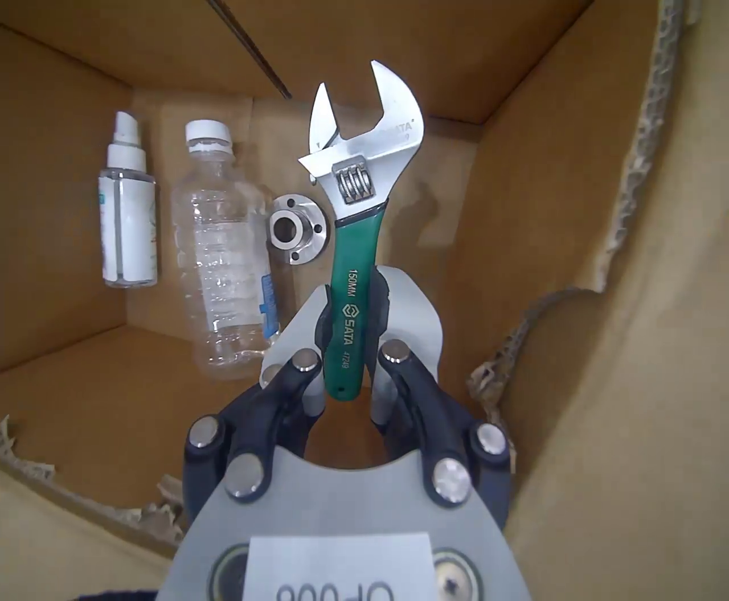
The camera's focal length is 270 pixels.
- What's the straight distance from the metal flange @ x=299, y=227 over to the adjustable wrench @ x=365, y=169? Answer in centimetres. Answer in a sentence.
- The metal flange @ x=299, y=227 and the adjustable wrench @ x=365, y=169 are 11.5 cm apart.
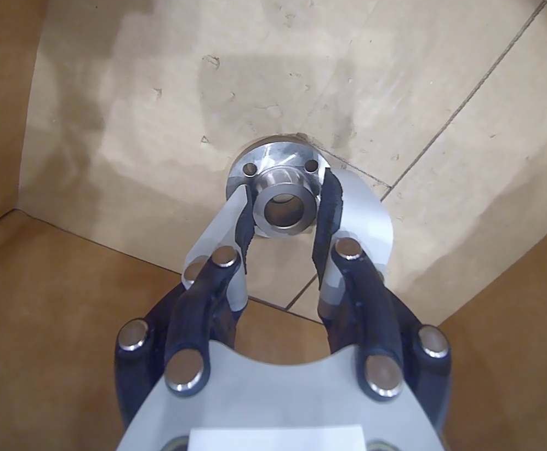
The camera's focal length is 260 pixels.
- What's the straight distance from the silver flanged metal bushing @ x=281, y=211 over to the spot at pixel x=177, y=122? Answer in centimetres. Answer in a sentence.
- The silver flanged metal bushing @ x=281, y=211 and the spot at pixel x=177, y=122 are 6.3 cm apart.
